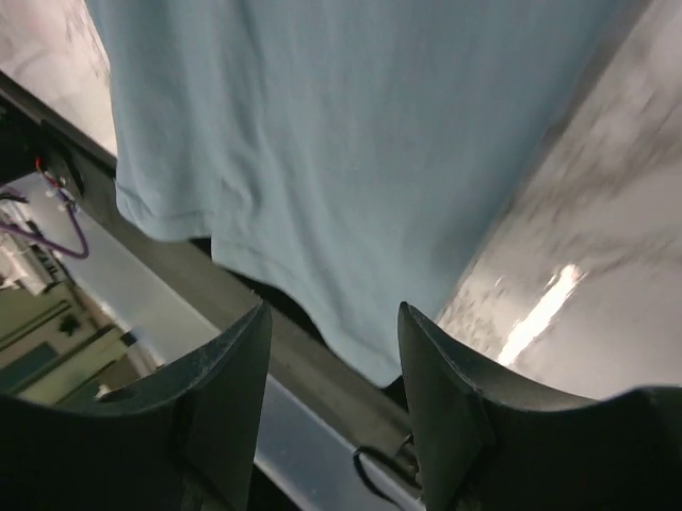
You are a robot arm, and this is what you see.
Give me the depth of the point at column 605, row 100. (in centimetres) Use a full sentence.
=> Along the camera's viewing axis, the point at column 605, row 100 is 10.1 cm out.
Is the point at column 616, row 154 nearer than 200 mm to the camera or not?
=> Yes
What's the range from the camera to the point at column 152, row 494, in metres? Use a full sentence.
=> Looking through the camera, the point at column 152, row 494 is about 0.061 m away.
